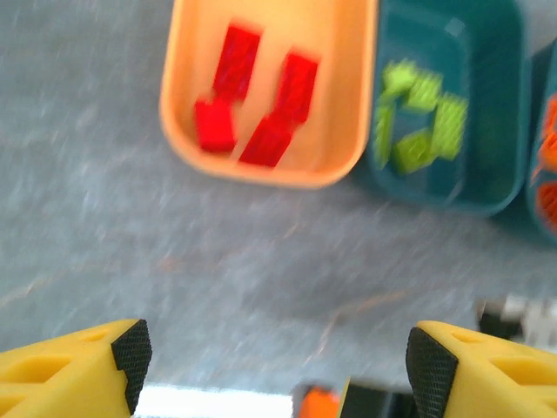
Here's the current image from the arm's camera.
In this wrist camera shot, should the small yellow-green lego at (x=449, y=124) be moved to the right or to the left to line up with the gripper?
Left
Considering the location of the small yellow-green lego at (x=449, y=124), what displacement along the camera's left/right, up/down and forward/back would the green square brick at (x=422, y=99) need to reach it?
Right 3.8 cm; down 2.1 cm; forward 1.9 cm
